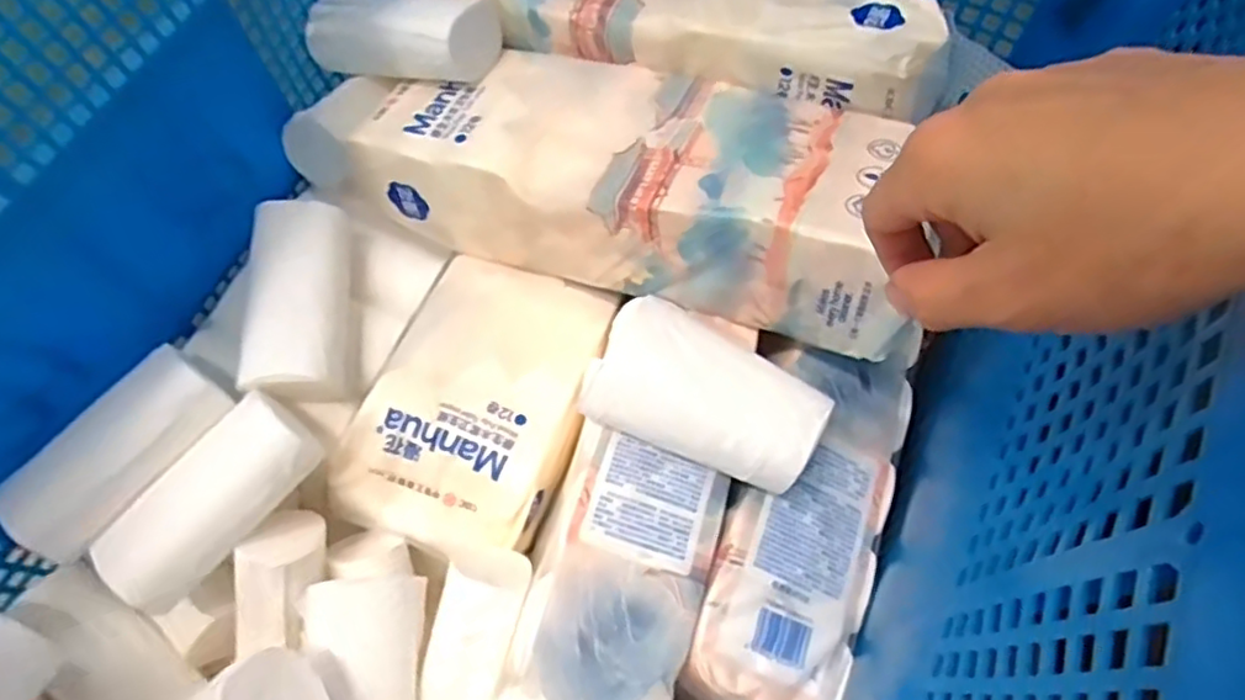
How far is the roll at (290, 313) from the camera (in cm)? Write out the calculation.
Opposite edges: (315, 200), (297, 400)
Actual span: about 13.8 cm
Span in pixels = sqrt((315 - 297)^2 + (400 - 200)^2) = 201 px
Focal length: about 750 px
Distance from the camera = focal length * actual span / span in pixels = 750 * 13.8 / 201 = 51.5 cm
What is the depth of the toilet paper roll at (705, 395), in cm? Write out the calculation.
Opposite edges: (605, 349), (814, 447)
Actual span: about 13.9 cm
Span in pixels = sqrt((814 - 605)^2 + (447 - 349)^2) = 231 px
Distance from the camera = focal length * actual span / span in pixels = 750 * 13.9 / 231 = 45.1 cm
